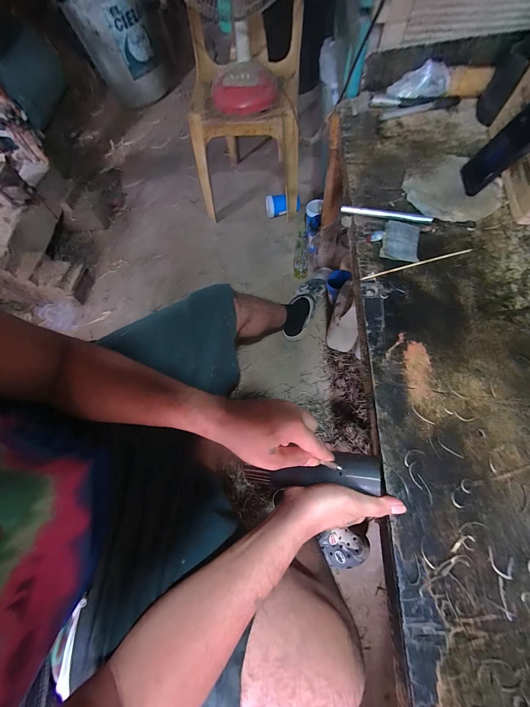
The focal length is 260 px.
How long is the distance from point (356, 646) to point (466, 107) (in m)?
1.001

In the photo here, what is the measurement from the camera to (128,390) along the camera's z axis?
0.297m

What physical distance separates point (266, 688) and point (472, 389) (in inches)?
16.72

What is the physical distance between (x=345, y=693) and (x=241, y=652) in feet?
0.378

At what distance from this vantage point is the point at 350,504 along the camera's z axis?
0.297m

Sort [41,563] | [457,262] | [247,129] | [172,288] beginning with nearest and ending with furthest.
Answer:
[41,563] → [457,262] → [247,129] → [172,288]

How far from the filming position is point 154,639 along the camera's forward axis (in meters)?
0.255

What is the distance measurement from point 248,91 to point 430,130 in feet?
2.103

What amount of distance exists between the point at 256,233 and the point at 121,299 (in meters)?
0.665

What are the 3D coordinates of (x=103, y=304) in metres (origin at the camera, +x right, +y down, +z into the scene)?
(-0.685, -0.209, 1.101)

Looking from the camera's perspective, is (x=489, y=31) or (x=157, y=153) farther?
(x=157, y=153)

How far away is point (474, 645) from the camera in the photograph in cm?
26.5

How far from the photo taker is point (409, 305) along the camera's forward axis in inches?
16.52

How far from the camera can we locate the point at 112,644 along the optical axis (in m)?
0.282

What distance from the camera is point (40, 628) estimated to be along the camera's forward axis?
0.220 m

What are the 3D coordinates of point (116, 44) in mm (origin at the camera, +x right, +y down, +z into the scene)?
(-779, -1619, 1361)

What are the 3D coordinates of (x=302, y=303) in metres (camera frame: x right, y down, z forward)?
(0.135, -0.180, 0.936)

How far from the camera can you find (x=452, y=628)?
0.890 ft

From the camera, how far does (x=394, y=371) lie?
1.243 feet

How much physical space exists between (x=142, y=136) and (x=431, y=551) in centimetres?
202.7

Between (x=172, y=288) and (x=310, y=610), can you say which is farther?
(x=172, y=288)

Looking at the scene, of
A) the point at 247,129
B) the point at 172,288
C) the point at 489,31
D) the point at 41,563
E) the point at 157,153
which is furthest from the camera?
the point at 157,153

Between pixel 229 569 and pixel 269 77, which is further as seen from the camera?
pixel 269 77
